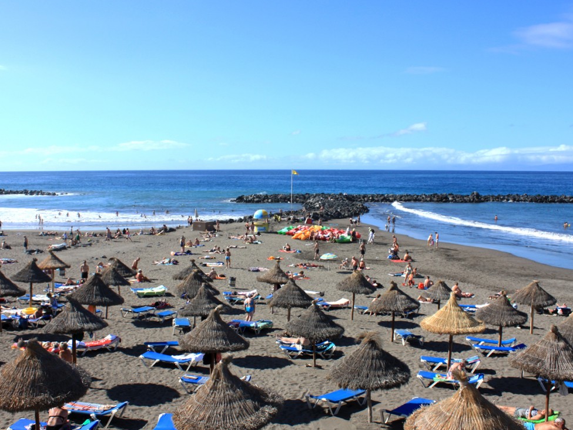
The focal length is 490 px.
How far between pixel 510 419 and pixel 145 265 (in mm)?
22971

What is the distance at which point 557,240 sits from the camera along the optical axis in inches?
1484

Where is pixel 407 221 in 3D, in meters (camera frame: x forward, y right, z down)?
(51.58, 12.90, 0.70)

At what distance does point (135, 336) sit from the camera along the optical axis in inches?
589

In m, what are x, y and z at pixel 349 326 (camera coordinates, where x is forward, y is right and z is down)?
(16.17, 2.10, 3.71)

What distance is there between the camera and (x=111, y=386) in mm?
11269

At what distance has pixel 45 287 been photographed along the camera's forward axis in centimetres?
2165

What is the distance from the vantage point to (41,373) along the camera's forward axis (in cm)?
815

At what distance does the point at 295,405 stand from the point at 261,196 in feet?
225

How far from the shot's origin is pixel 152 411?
1006 centimetres

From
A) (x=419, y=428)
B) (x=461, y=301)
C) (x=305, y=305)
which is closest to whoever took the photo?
(x=419, y=428)

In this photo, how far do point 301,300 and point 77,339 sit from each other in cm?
650

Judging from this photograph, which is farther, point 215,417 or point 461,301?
point 461,301

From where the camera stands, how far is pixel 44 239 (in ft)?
123

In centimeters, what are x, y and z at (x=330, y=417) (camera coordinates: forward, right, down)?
(980, 89, 410)

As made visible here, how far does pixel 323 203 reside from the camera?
65966 millimetres

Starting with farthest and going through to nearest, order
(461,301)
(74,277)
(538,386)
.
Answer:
(74,277) → (461,301) → (538,386)

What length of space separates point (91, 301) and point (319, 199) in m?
59.4

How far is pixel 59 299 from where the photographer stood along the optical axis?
18801 millimetres

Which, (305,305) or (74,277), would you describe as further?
(74,277)

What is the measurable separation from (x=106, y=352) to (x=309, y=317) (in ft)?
19.0

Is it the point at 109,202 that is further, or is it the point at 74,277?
the point at 109,202

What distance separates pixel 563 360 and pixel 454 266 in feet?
60.4
